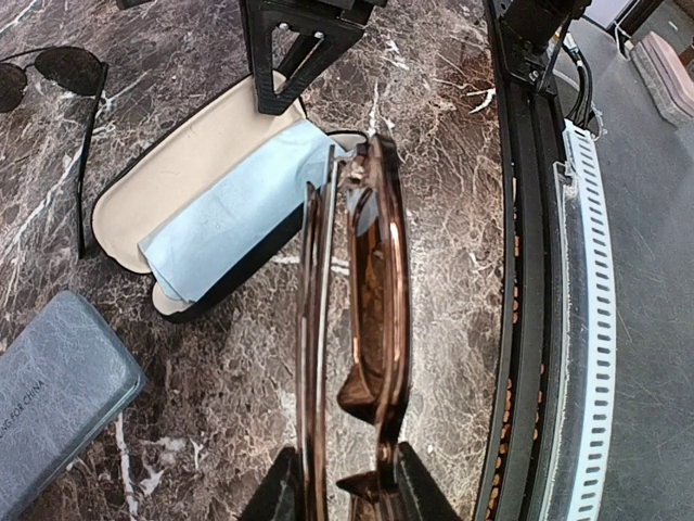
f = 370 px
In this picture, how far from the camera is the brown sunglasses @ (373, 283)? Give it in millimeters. around 81 mm
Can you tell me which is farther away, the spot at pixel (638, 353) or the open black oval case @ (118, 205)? the spot at pixel (638, 353)
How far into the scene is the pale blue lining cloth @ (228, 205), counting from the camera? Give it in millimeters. around 216 mm
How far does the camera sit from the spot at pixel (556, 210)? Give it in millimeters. around 282 mm
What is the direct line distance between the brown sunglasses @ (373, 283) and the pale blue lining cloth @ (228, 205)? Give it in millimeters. around 158 mm
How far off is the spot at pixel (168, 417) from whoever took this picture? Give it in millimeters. around 186 mm
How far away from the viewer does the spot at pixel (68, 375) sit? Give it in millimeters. around 152 mm
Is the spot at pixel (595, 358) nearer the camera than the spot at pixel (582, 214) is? yes
